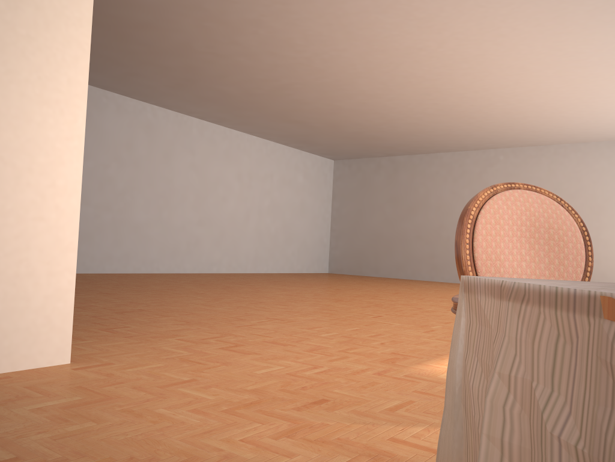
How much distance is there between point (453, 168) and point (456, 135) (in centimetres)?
227

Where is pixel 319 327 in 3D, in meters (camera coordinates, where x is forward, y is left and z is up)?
(5.03, -0.12, -0.85)

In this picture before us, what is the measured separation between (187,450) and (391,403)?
1095mm

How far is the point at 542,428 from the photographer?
0.64 m

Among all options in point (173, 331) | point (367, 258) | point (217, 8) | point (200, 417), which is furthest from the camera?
point (367, 258)

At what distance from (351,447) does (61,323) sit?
1884 mm

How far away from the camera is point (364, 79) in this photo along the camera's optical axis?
396 inches

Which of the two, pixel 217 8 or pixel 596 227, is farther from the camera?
pixel 596 227

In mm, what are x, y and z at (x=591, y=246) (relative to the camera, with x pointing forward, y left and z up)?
(1456, -776, -24)

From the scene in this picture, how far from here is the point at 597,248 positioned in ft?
45.6

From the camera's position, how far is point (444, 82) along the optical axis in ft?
32.7

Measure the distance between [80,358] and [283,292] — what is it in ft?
19.4

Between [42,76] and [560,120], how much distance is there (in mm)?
11903

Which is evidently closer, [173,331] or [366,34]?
[173,331]

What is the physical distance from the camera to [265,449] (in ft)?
6.19

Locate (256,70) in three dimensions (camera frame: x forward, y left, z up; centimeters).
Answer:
(986, 95, 308)

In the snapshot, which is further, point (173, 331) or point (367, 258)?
point (367, 258)

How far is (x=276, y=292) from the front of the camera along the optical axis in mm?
9032

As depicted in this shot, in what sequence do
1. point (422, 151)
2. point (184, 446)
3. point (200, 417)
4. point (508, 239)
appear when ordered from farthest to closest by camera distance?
point (422, 151) → point (200, 417) → point (184, 446) → point (508, 239)

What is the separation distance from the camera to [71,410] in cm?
220

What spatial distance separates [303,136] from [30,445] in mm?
13925

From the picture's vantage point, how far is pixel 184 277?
11753mm

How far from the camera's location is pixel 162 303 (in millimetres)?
6369
